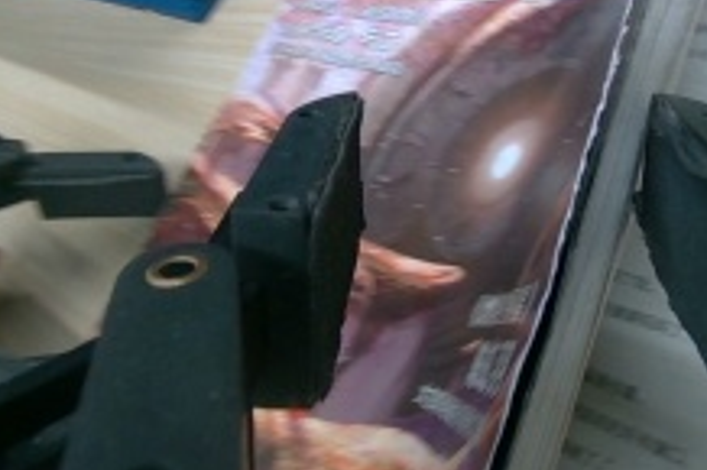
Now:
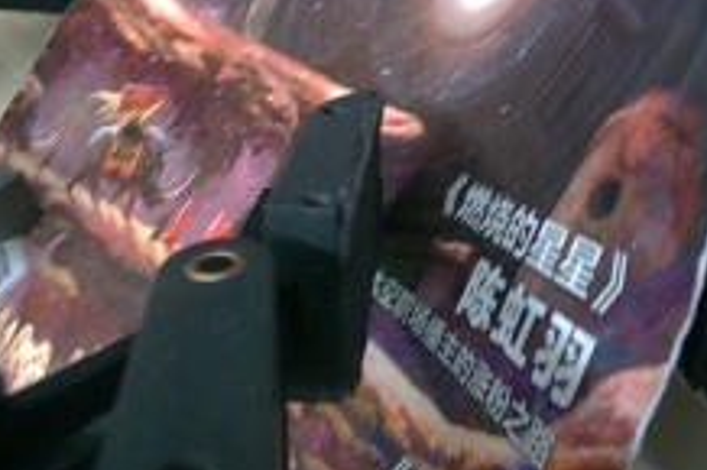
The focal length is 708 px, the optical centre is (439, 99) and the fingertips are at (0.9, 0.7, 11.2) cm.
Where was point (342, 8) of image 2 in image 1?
[402, 195]
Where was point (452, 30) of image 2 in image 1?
[484, 199]
